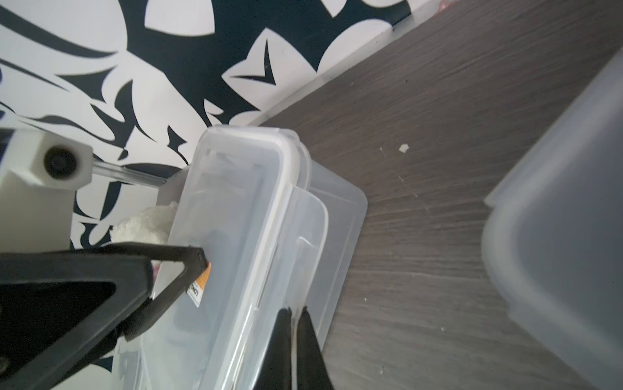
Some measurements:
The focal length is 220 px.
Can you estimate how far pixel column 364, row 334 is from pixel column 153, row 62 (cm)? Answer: 39.4 centimeters
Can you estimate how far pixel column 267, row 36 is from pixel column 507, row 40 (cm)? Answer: 22.6 centimeters
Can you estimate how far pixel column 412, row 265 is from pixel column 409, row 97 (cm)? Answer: 13.5 centimeters
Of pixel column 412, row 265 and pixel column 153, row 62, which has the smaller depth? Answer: pixel column 412, row 265
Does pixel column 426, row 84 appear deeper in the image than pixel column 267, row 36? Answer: nope
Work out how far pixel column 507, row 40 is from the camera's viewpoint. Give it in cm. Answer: 15.4 centimeters
